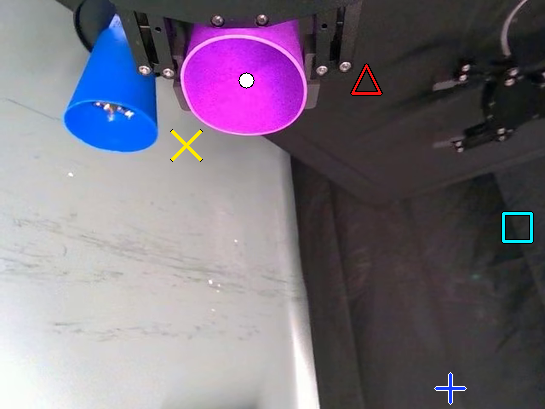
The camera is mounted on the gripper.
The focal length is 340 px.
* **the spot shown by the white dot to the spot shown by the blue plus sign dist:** 76.2 cm
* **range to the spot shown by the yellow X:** 79.8 cm
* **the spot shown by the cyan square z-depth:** 67.4 cm
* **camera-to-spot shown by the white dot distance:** 16.8 cm
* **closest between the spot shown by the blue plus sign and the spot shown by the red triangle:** The spot shown by the red triangle
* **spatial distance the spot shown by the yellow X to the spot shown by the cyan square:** 73.6 cm
